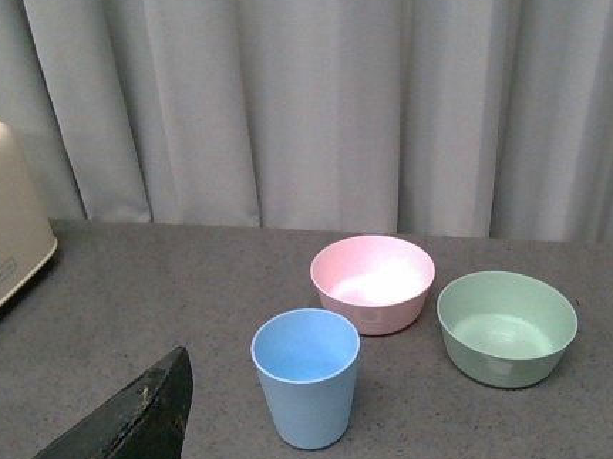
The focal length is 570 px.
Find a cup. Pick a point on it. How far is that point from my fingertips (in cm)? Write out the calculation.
Where the fingertips would meet: at (410, 362), depth ~ 10.0 cm
Cup: at (306, 348), depth ~ 45.0 cm
Forward = object depth - fingertip depth = 45.0 - 10.0 = 35.0 cm
Right of the fingertips ~ -5.5 cm
Down from the fingertips ~ 6.7 cm
Total distance = sqrt(forward**2 + right**2 + down**2) = sqrt(35.0**2 + (-5.5)**2 + 6.7**2) = 36.1 cm
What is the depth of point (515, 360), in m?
0.45
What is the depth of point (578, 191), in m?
0.67
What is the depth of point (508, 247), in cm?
67.7
